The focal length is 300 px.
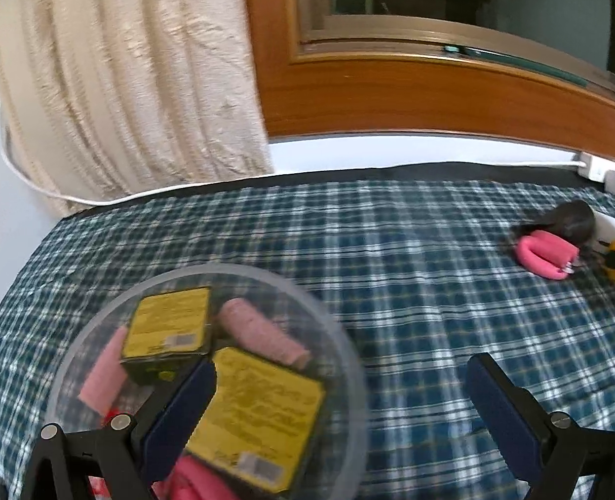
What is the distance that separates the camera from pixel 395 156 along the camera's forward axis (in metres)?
0.398

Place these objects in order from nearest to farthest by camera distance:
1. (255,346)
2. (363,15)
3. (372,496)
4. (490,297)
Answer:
(372,496) → (255,346) → (490,297) → (363,15)

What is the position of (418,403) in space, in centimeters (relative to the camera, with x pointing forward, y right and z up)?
(15.7, 6.5, -9.3)

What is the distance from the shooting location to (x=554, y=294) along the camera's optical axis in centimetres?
20.0

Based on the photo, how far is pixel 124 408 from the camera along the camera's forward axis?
0.172 metres

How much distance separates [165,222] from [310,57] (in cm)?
27.1

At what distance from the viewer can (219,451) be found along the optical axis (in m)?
0.117

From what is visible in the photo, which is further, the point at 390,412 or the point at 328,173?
the point at 328,173

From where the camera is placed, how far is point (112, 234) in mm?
355

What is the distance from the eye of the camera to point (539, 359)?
0.159 metres

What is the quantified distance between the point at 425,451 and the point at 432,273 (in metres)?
0.150

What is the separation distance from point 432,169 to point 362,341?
11.28 inches

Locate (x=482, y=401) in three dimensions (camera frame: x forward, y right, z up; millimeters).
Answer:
(80, 57, -50)

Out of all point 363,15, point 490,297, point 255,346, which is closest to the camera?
point 255,346

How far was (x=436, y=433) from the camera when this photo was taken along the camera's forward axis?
5.49 inches

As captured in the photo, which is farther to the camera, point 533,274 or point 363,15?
point 363,15

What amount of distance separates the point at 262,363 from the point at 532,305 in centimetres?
21.5

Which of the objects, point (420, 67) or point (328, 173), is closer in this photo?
point (420, 67)

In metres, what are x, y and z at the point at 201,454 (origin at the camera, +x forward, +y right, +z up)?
(0.115, -0.054, -0.095)

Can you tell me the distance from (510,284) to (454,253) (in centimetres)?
5.9

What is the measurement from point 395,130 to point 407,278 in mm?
233

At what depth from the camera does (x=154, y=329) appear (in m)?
0.180

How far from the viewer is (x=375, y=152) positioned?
39.9 cm
